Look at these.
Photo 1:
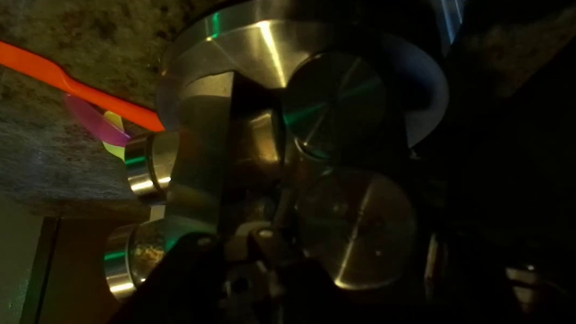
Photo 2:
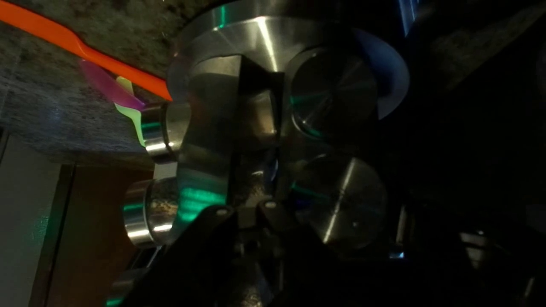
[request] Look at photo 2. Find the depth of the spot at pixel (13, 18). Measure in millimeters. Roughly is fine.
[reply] 211 mm.
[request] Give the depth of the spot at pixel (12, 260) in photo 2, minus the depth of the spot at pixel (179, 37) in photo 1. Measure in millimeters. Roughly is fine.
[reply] 303 mm.
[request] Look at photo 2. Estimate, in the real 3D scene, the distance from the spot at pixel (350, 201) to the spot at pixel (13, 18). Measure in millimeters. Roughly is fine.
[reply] 248 mm.
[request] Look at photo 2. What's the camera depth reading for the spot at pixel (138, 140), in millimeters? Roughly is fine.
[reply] 432 mm.
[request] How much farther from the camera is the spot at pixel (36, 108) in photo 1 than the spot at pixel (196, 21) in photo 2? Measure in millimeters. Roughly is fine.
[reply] 107 mm.
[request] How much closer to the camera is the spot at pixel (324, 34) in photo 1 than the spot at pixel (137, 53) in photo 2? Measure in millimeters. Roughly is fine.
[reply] 56 mm.
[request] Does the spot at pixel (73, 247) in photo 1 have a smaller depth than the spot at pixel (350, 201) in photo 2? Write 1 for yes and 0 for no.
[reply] 0
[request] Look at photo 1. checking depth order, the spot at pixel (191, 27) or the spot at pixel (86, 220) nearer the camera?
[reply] The spot at pixel (191, 27).
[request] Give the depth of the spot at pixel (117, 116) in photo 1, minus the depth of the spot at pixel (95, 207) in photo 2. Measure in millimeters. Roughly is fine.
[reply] -232 mm.
